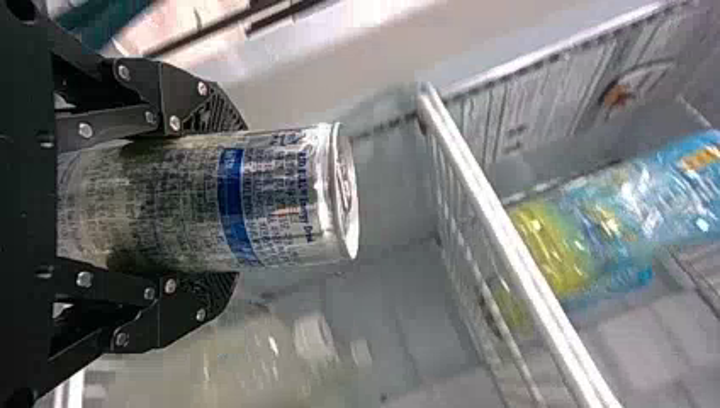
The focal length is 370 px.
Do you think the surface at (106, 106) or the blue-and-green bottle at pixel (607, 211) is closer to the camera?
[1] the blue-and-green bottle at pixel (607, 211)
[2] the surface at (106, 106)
2
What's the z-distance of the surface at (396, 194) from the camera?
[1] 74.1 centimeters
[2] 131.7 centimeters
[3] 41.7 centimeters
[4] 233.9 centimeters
3
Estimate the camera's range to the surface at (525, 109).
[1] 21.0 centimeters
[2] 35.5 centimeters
2
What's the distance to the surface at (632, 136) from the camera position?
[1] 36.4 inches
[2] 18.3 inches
2
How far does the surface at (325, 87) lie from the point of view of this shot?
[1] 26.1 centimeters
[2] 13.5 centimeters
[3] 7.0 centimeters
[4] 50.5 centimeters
1
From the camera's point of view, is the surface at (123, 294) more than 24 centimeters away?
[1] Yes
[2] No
2
